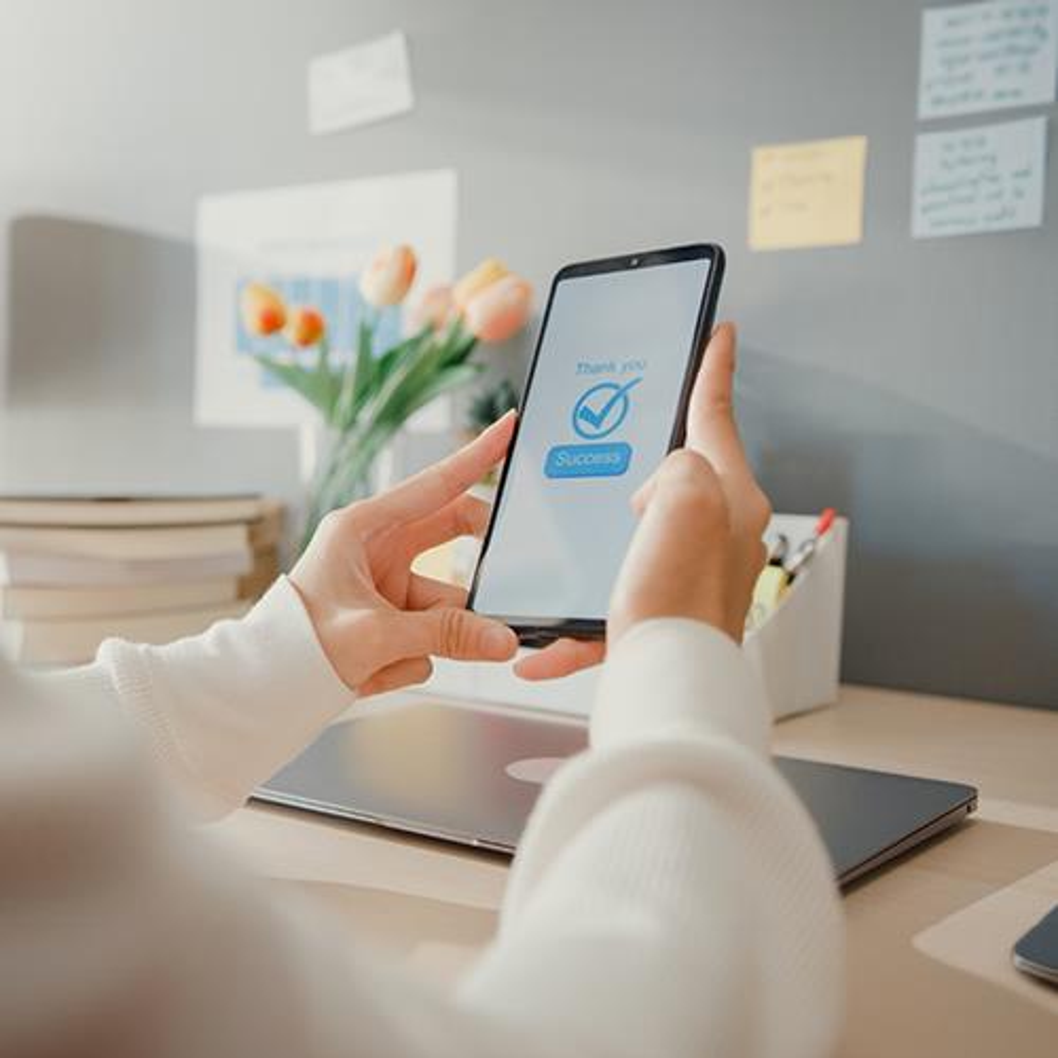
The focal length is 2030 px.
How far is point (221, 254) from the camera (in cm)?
155.6
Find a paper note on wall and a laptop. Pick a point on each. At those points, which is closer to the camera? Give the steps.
Paper note on wall: pixel (980, 178), depth ≈ 114.1 cm
Laptop: pixel (515, 762), depth ≈ 94.3 cm
Depths: 94.3 < 114.1
Closer: laptop
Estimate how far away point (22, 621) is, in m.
1.243
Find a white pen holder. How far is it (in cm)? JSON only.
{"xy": [771, 646], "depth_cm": 107.1}
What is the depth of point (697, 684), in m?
0.651
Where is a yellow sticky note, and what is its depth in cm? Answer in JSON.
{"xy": [807, 193], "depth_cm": 120.4}
